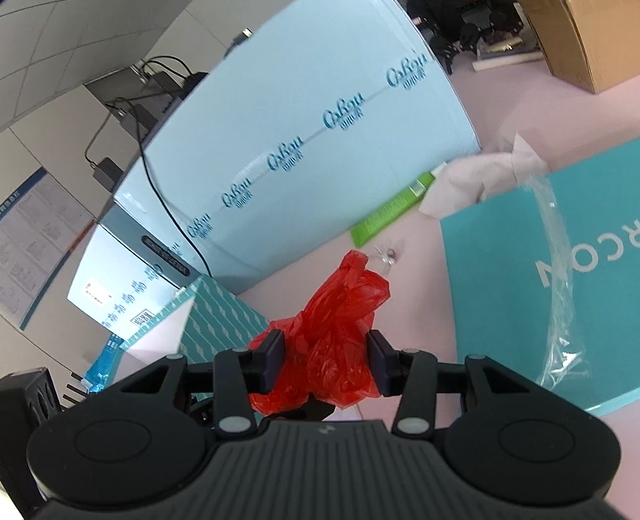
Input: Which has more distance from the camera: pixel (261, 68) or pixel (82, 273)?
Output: Pixel (82, 273).
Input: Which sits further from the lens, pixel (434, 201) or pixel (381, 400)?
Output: Pixel (434, 201).
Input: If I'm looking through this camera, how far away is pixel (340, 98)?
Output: About 29.6 cm.
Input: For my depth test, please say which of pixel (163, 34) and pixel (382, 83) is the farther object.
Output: Pixel (163, 34).
